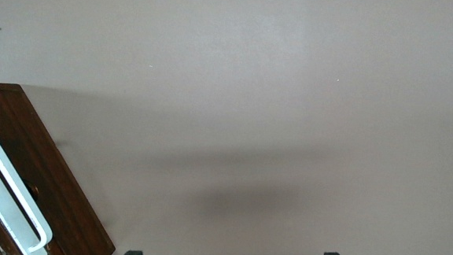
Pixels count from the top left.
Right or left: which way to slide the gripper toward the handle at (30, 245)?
left
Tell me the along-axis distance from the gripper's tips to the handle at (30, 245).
23.3 cm
